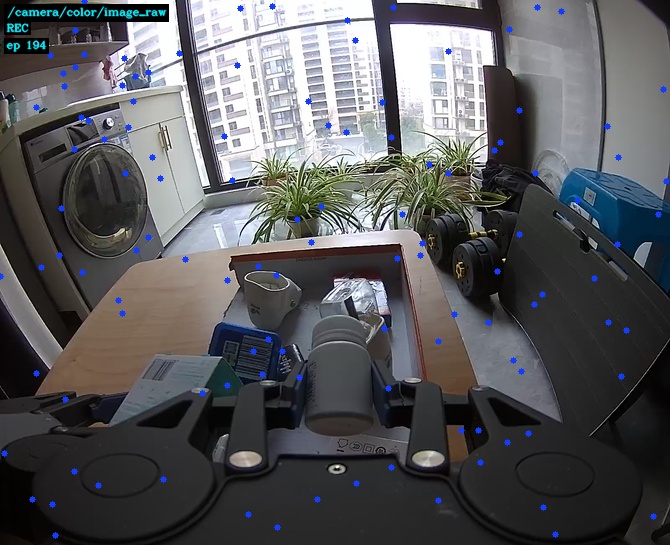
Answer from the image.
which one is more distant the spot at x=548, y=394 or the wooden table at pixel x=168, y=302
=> the spot at x=548, y=394
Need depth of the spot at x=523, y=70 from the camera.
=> 114.7 cm
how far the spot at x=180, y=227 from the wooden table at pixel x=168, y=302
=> 148.8 cm
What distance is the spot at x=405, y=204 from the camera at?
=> 118.8 cm
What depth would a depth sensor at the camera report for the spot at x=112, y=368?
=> 33.0 cm
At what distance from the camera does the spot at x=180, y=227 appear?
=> 169.3 cm
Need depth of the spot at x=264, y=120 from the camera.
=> 173.0 cm
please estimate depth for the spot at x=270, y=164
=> 163.6 cm
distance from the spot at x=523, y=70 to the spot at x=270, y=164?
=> 155.5 cm
